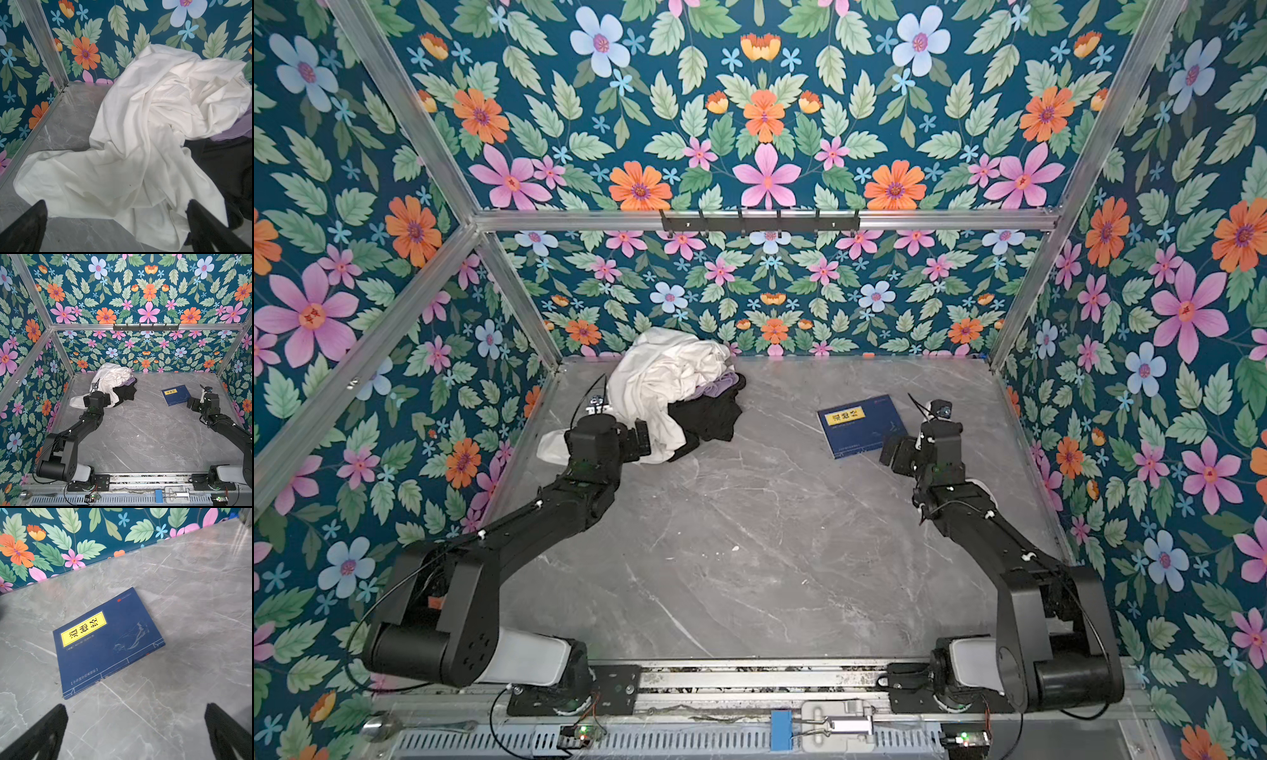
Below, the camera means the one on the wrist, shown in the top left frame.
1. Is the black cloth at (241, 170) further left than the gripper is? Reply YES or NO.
NO.
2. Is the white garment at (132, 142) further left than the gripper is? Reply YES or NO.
NO.
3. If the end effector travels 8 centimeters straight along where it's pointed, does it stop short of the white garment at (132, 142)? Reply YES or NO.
YES.
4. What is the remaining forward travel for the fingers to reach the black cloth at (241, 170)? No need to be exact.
8 centimeters.
